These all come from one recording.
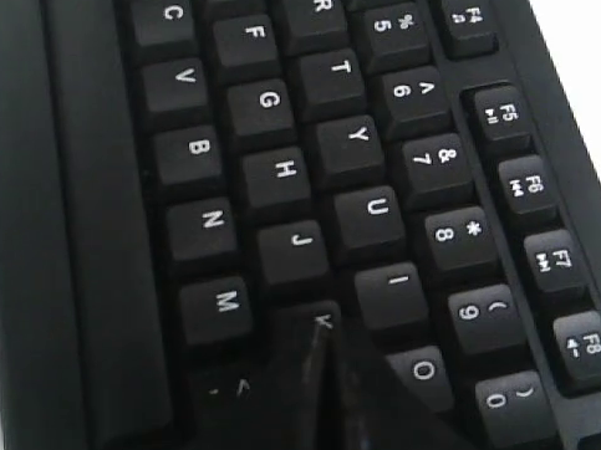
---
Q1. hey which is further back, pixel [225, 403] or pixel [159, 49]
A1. Pixel [159, 49].

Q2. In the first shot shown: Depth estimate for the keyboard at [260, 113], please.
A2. 5.8 inches.

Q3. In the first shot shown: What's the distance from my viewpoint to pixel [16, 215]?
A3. 5.6 inches.

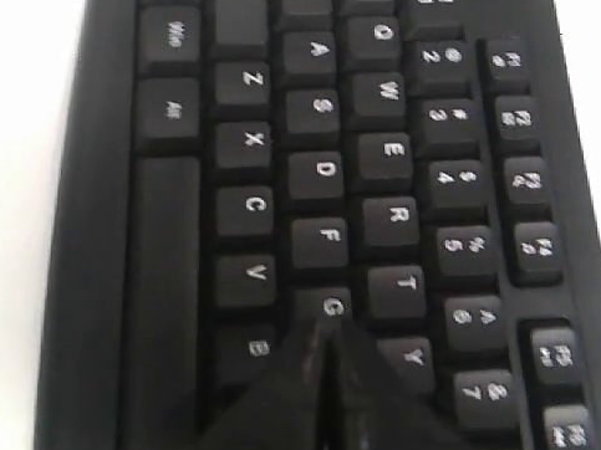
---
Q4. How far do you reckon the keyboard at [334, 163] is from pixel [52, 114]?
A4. 3.3 inches.

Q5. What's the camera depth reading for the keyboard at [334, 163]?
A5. 6.4 inches.

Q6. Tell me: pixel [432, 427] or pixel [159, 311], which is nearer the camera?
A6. Pixel [432, 427].

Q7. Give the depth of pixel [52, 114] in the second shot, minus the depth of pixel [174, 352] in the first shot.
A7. 1.9 inches.

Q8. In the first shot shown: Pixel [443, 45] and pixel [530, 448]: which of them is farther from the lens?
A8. Pixel [443, 45].

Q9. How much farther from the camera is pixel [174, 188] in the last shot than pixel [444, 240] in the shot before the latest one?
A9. 0.9 inches.

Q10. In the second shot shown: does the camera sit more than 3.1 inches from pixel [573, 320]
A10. Yes.

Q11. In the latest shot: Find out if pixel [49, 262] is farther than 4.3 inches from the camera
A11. Yes.

